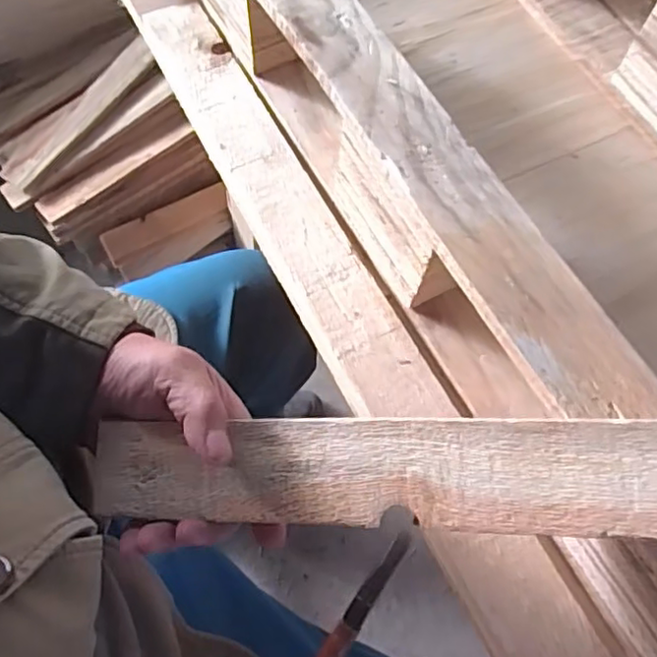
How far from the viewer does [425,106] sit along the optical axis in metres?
0.440

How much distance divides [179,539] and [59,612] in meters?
0.093

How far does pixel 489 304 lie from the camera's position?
0.385 meters

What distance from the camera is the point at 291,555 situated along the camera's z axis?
3.464 feet

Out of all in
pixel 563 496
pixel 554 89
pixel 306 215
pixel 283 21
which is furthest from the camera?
pixel 554 89

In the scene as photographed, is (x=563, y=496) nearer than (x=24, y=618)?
No

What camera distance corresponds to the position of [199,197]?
1.139 metres

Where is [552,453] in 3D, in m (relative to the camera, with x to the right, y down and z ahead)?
(0.115, 0.065, 0.336)

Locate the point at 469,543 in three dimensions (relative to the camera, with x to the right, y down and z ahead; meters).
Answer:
(0.092, 0.142, 0.428)

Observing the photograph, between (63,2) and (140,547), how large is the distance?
129.1 centimetres

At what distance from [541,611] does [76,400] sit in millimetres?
322

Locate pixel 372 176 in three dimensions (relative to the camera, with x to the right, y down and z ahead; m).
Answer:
(0.030, -0.106, 0.448)

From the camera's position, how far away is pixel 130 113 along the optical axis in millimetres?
1156

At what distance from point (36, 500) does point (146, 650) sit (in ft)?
0.558

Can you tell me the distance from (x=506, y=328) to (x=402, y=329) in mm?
120

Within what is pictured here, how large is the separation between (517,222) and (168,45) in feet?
1.278

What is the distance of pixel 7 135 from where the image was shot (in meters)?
1.173

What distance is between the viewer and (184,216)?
1.144m

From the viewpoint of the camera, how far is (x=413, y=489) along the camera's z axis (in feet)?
1.128

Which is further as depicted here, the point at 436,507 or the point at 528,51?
the point at 528,51

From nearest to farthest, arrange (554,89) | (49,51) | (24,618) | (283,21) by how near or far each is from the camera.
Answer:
(24,618)
(283,21)
(554,89)
(49,51)

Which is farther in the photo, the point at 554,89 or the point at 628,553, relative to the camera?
the point at 554,89

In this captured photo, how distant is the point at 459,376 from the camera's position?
0.483 meters
